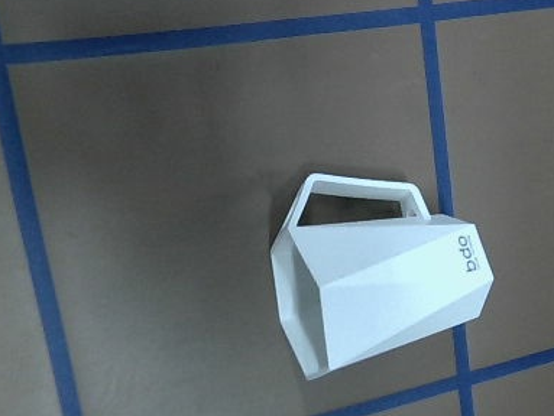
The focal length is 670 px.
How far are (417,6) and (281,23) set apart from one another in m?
0.09

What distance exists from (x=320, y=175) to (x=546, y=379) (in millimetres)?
228

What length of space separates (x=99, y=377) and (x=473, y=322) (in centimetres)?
23.6

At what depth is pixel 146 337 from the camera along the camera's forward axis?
0.38 metres

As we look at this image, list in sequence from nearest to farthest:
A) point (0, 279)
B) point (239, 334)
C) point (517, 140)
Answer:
1. point (0, 279)
2. point (239, 334)
3. point (517, 140)

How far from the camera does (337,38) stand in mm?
390

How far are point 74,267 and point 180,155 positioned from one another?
0.271 ft

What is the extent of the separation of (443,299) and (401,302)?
26mm

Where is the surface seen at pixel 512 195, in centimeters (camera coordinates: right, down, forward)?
(15.6, -0.8, 43.1)

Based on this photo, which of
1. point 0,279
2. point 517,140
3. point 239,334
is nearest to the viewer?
point 0,279

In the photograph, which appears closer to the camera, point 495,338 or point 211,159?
point 211,159

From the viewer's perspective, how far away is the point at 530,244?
1.437 feet

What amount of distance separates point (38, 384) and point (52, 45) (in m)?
0.18

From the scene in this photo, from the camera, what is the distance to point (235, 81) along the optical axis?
1.243 feet

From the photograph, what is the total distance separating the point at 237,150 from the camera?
383 mm

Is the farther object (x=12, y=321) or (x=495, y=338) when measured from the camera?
(x=495, y=338)

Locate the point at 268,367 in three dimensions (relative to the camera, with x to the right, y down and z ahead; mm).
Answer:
(-5, 96, 401)

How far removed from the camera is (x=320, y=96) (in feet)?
1.28

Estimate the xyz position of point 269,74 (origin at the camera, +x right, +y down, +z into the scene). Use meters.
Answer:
(-0.004, -0.076, 0.383)

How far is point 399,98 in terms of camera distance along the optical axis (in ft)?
1.32

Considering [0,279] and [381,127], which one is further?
[381,127]

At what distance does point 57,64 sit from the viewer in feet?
1.17

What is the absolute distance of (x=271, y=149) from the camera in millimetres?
388
